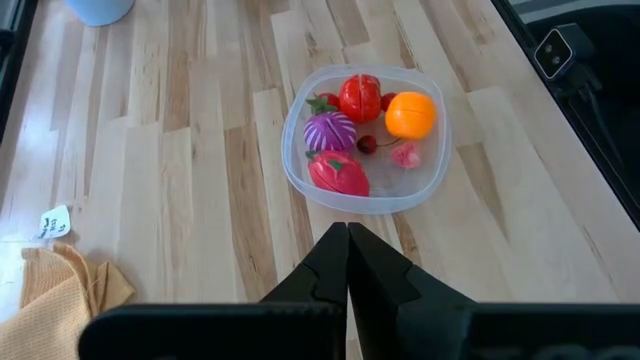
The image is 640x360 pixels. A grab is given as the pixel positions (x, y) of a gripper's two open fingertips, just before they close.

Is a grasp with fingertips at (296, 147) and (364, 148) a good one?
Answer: Yes

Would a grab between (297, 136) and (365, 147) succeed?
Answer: Yes

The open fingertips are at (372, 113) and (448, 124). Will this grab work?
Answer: No

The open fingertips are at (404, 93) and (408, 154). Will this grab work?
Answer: Yes

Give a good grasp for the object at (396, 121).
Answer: [[376, 140], [443, 109]]

